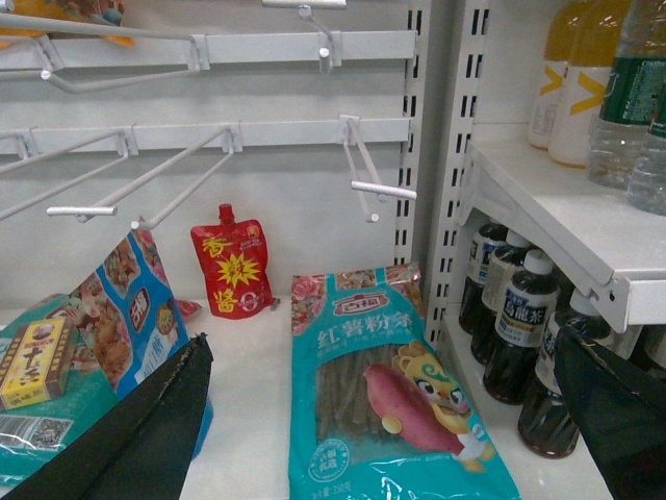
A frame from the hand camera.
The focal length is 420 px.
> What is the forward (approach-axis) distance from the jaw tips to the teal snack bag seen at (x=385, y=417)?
199 mm
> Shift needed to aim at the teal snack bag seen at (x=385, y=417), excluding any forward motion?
Right 36 mm / down 273 mm
